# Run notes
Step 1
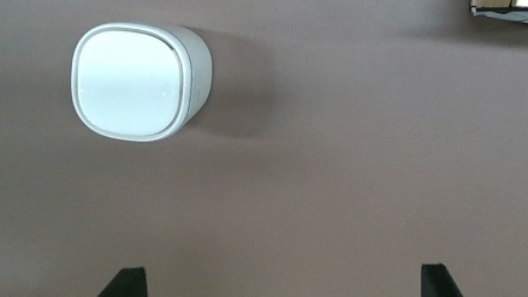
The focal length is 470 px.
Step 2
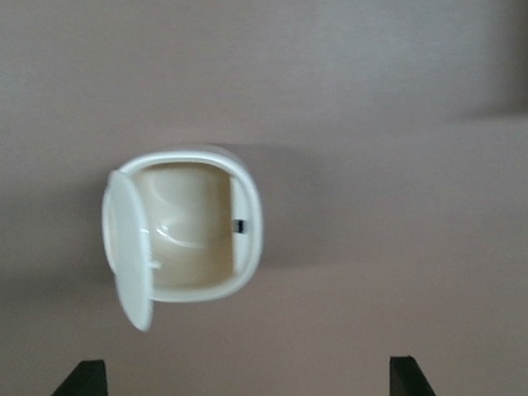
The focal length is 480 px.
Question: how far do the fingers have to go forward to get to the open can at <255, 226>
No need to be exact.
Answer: about 25cm

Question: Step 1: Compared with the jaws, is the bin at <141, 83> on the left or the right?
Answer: left

